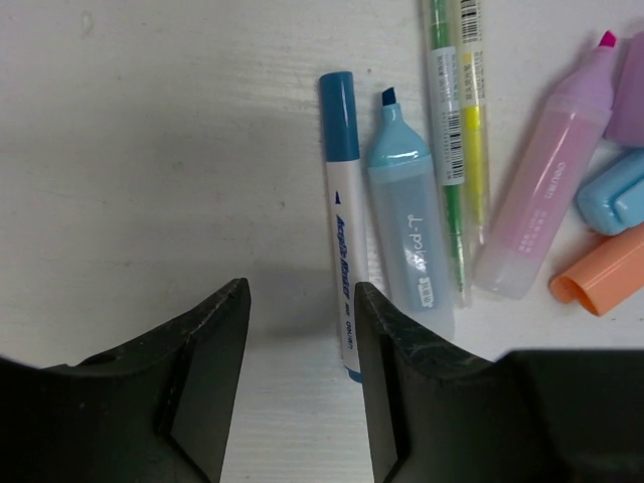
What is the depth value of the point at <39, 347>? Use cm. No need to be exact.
16 cm
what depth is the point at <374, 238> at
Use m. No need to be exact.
0.16 m
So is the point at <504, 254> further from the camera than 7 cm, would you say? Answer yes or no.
Yes
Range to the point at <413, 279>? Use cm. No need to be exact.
15 cm
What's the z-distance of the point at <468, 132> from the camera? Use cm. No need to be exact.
15 cm
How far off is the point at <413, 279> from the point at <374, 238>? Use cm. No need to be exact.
2 cm
